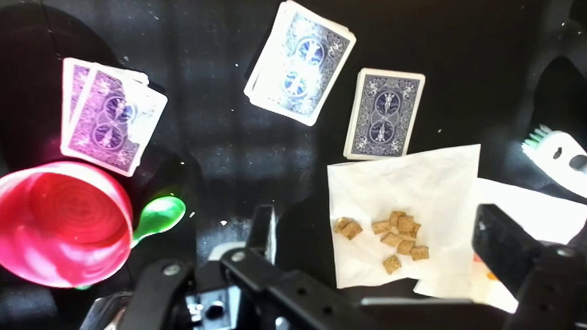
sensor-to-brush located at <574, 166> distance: 36.6 centimeters
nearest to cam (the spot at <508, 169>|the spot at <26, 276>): the spot at <26, 276>
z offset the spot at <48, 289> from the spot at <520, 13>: 6.6 centimeters
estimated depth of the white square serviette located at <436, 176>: 40.1 centimeters
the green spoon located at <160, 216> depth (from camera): 37.6 centimeters
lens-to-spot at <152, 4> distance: 31.5 centimeters
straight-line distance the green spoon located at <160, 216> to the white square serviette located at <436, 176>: 29.1 centimeters
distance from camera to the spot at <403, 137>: 37.9 centimeters
